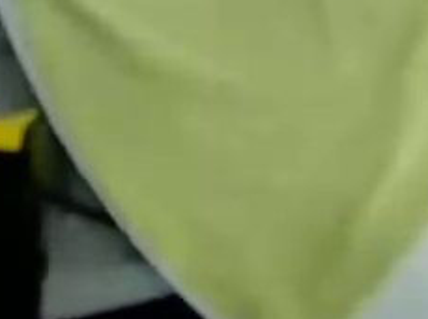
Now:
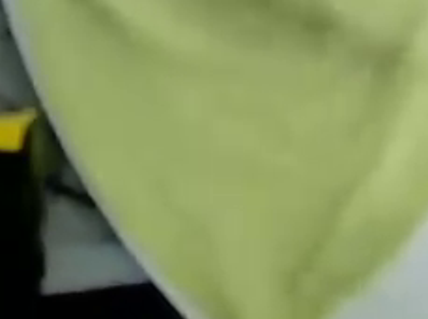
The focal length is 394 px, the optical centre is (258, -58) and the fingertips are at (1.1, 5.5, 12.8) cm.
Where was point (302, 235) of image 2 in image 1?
[313, 243]
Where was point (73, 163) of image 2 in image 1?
[87, 179]
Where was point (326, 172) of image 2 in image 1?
[332, 182]
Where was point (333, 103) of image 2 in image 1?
[336, 115]
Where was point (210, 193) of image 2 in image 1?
[223, 205]
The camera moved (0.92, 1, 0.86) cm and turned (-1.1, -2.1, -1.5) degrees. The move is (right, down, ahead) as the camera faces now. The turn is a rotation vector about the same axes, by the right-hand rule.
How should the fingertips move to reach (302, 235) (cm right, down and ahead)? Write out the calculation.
In image 1: (313, 243)
Lens distortion: too large to triangulate
Depth by eye ≈ 13.9 cm
Right of the camera ≈ 2.0 cm
Down from the camera ≈ 13.1 cm
Offset = (right, down, depth) - fingertips = (2.0, 13.1, 13.9) - (1.1, 5.5, 12.8) = (0.9, 7.6, 1.1) cm
Between the fingers? no
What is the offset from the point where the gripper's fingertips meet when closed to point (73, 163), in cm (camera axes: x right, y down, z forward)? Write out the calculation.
In image 1: (87, 179)
Lens distortion: large, but it mostly cancels out here
Without the rotation = (87, 179) rotated by (1.1, 2.1, 1.5) degrees = (100, 161)
Parallax in x = 100 - 73 = 27 px
Pixels from centre = 100 - 258 = -158 px
Depth = (focal length × move right - pixels from centre × move ahead) / parallax = (394 × 0.92 - (-158) × 0.86) / 27 = (362.48 - (-135.88)) / 27 = 498.36 / 27 = 18.5 cm
Right of the camera ≈ -10.8 cm
Down from the camera ≈ 12.9 cm
Offset = (right, down, depth) - fingertips = (-10.8, 12.9, 18.5) - (1.1, 5.5, 12.8) = (-11.9, 7.4, 5.7) cm
Between the fingers? no
